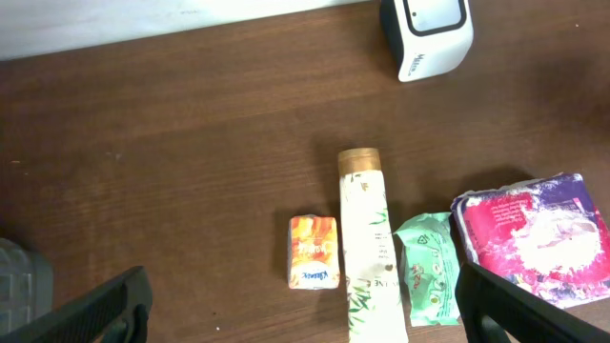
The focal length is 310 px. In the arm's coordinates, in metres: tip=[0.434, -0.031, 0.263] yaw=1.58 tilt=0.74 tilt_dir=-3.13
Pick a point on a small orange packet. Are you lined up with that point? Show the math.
Small orange packet: at (315, 272)
Where the gripper would land if it went straight down: (305, 269)
Error right in the picture: about 0.010 m
Error up in the picture: about -0.003 m
Picture right, in the arm's axes = (cos(yaw), sin(yaw)) = (cos(1.58), sin(1.58)) = (-0.009, 1.000)
Picture up, in the arm's axes = (-sin(yaw), cos(yaw)) = (-1.000, -0.009)
Move = error right * picture right + error up * picture up = 0.010 * (-0.009, 1.000) + (-0.003) * (-1.000, -0.009) = (0.003, 0.010) m
New position = tip + move = (0.434, -0.031) + (0.003, 0.010) = (0.437, -0.021) m
Distance to move = sqrt(0.003^2 + 0.010^2) = 0.010 m
Lined up (within 0.02 m)? 0.010 < 0.02, so yes
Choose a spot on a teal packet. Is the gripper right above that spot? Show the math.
Teal packet: at (429, 261)
Where the gripper would land if it went straight down: (305, 269)
Error right in the picture: about 0.125 m
Error up in the picture: about 0.009 m
Picture right, in the arm's axes = (cos(yaw), sin(yaw)) = (cos(1.58), sin(1.58)) = (-0.009, 1.000)
Picture up, in the arm's axes = (-sin(yaw), cos(yaw)) = (-1.000, -0.009)
Move = error right * picture right + error up * picture up = 0.125 * (-0.009, 1.000) + 0.009 * (-1.000, -0.009) = (-0.010, 0.125) m
New position = tip + move = (0.434, -0.031) + (-0.010, 0.125) = (0.424, 0.094) m
Distance to move = sqrt((-0.010)^2 + 0.125^2) = 0.125 m
Lined up (within 0.02 m)? 0.125 >= 0.02, so no
